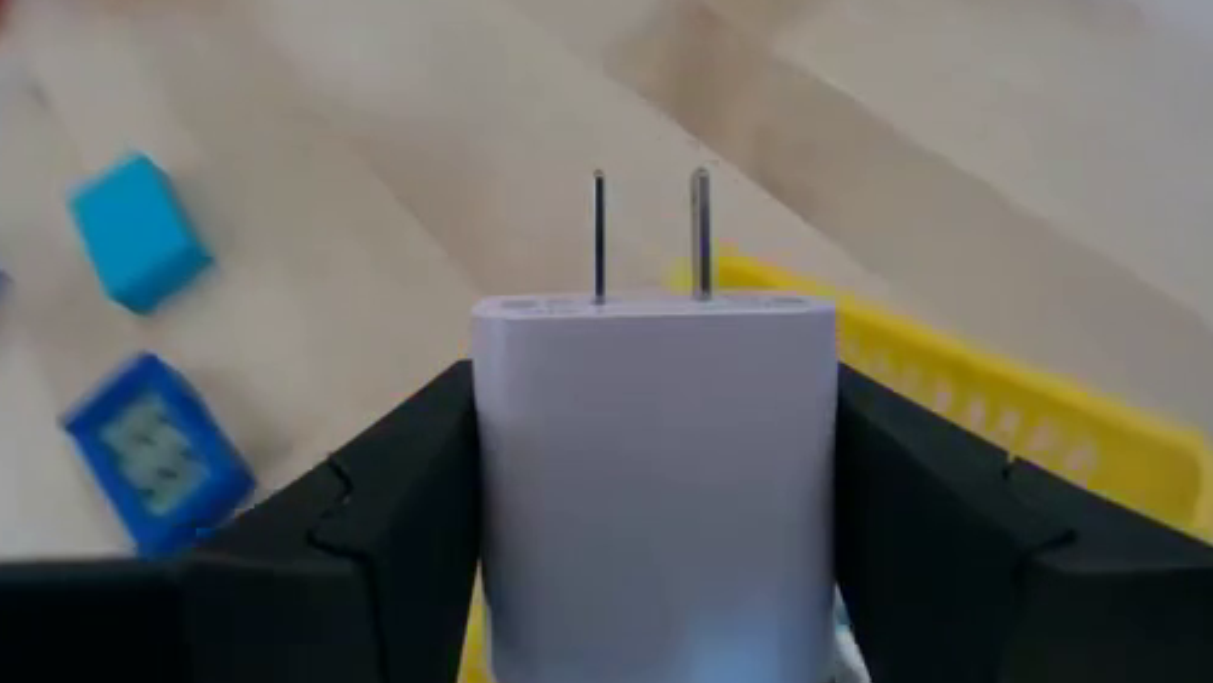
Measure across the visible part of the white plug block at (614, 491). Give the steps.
True size ≈ 3.8 cm
Endpoints: (485, 491), (831, 491)
Size in the image = 831 − 485 = 346 px
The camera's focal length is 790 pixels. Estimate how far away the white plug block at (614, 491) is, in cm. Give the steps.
Depth = focal length × true size ÷ size in the image = 790 × 3.8 ÷ 346 = 8.7 cm
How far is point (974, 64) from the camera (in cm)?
26.8
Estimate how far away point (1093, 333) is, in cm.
21.3
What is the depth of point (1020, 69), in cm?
26.3
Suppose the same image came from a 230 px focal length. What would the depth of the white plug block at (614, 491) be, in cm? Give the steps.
Depth = focal length × true size ÷ size in the image = 230 × 3.8 ÷ 346 = 2.5 cm
